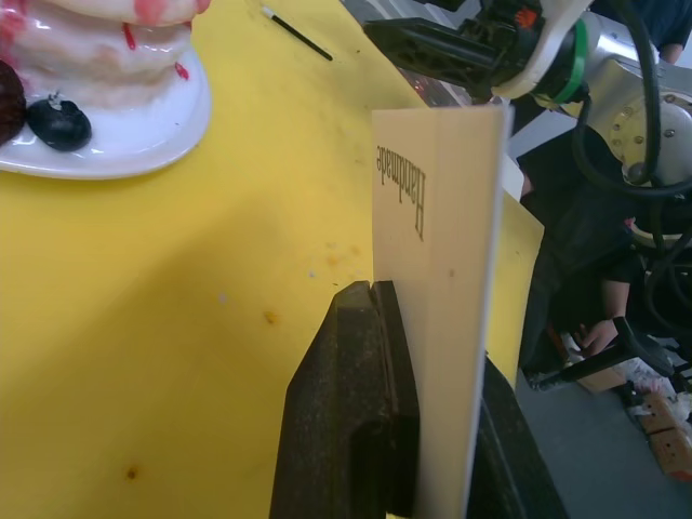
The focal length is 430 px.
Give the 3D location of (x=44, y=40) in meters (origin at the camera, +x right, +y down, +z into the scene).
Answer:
(-0.072, -0.052, 0.101)

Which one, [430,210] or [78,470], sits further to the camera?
[78,470]

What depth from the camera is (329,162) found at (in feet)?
0.724

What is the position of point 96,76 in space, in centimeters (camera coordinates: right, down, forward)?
(-6.9, -5.0, 11.5)

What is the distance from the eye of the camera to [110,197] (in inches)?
4.99

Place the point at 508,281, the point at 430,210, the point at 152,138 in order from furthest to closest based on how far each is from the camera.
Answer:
the point at 508,281 → the point at 152,138 → the point at 430,210

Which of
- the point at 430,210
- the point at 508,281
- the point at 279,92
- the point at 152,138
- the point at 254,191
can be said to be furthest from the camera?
the point at 508,281

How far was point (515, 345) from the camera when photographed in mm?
252

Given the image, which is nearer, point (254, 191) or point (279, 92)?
point (254, 191)

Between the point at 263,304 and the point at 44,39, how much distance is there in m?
0.091

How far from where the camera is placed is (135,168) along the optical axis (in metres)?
0.127

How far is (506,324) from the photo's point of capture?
0.258 m

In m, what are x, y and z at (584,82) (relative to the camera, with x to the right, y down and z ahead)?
(0.146, -0.109, 0.262)

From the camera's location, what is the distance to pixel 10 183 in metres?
0.109

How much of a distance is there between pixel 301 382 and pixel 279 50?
23.7 cm

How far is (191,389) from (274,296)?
0.045 metres

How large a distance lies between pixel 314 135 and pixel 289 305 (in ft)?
0.360

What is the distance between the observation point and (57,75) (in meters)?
0.109

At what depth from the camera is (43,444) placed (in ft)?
0.280

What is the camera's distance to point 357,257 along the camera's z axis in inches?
7.61

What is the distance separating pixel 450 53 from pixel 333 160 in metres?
0.103

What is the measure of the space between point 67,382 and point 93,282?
0.026 metres

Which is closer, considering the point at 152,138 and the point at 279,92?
the point at 152,138
